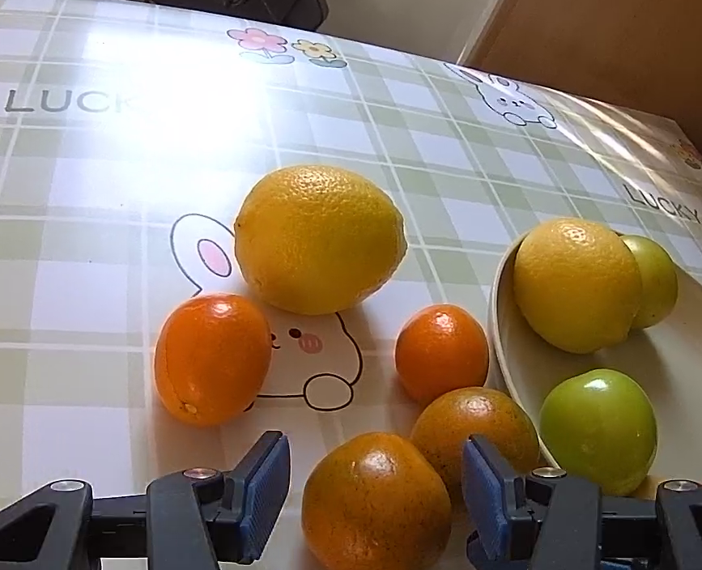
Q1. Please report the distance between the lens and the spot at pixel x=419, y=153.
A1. 34.0 cm.

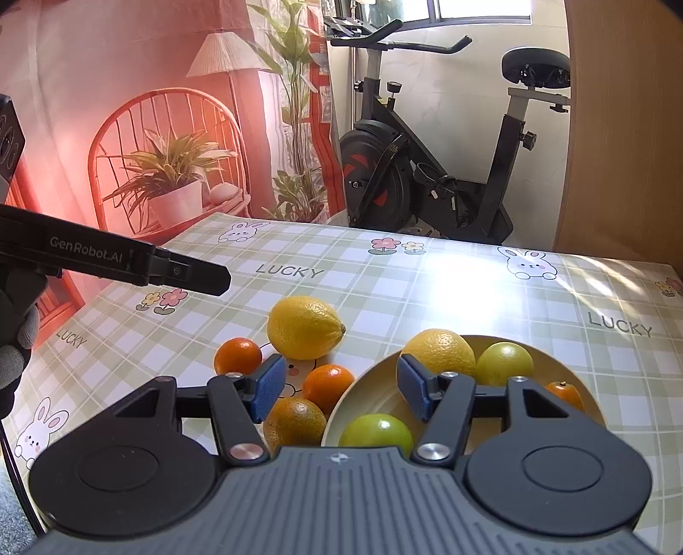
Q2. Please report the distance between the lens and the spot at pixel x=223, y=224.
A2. 57.7 cm.

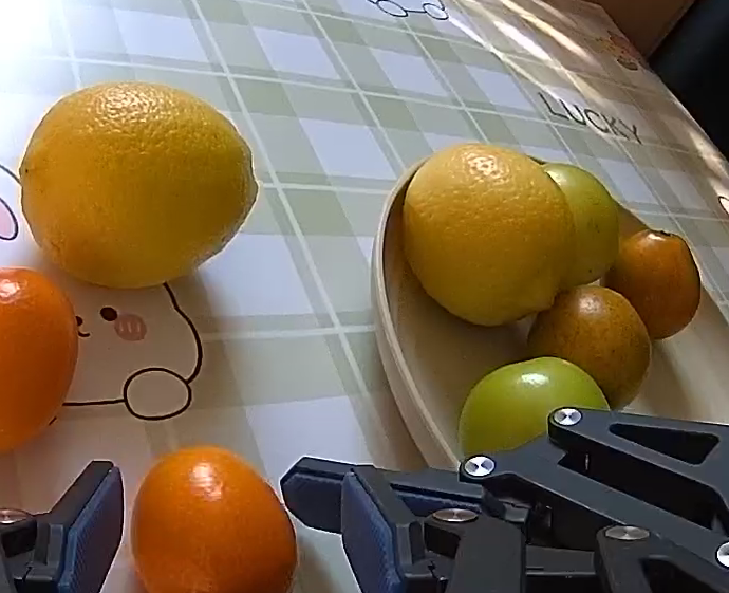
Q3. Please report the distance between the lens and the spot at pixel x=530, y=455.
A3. 17.1 cm.

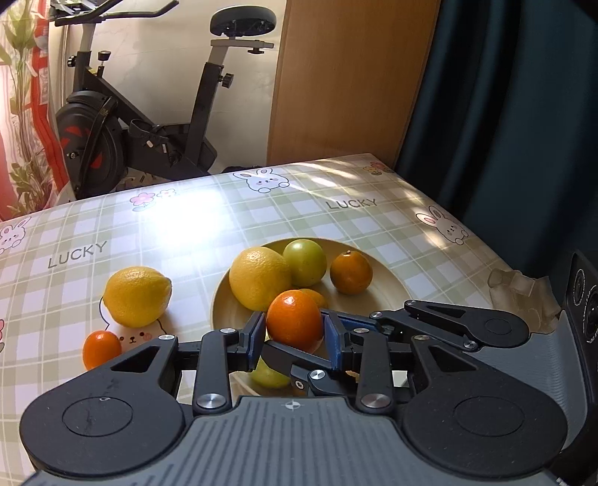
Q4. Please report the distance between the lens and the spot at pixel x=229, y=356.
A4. 9.9 cm.

